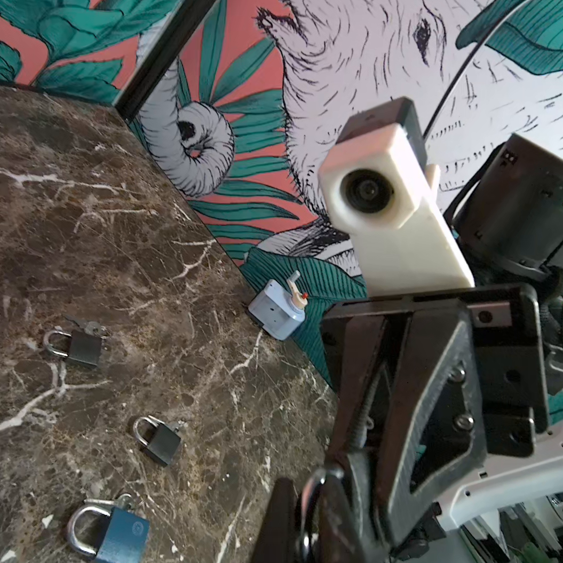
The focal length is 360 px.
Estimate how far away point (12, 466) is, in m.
0.276
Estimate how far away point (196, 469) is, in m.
0.393
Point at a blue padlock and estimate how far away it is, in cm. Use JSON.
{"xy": [118, 554], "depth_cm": 28.5}
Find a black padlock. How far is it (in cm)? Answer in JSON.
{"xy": [160, 445], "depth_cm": 36.6}
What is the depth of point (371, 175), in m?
0.135
